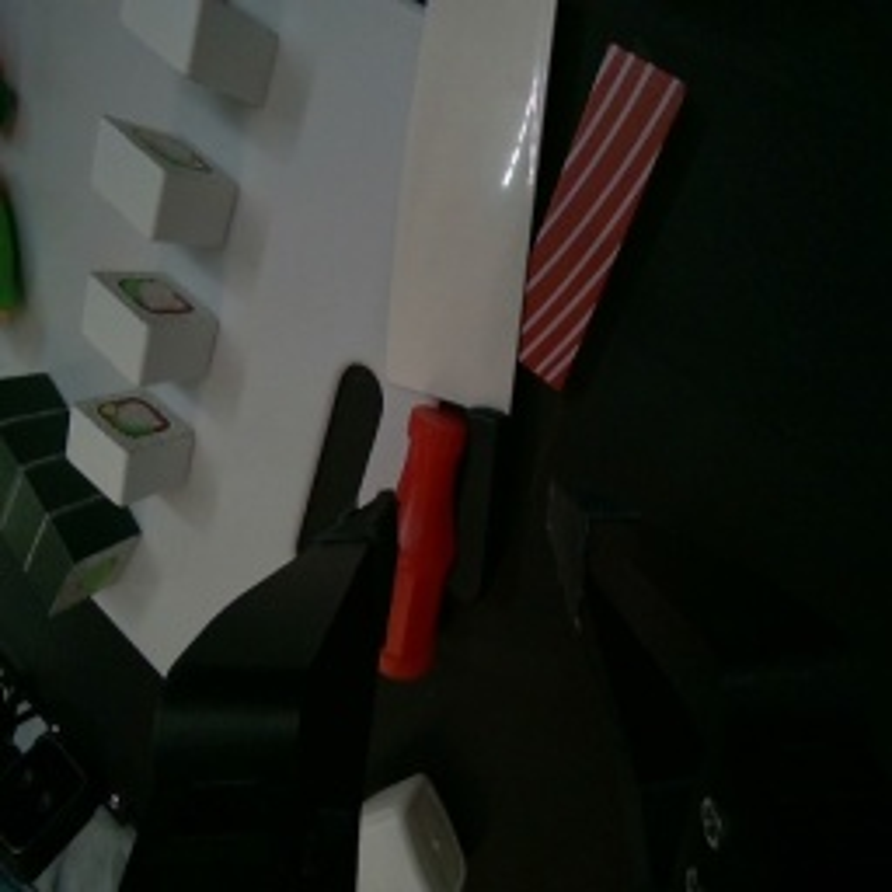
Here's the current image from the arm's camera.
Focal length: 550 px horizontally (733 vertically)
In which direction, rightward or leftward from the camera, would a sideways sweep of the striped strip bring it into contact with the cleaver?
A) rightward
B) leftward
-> B
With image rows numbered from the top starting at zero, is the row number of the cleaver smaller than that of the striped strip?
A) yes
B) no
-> B
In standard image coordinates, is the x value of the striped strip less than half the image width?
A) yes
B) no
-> B
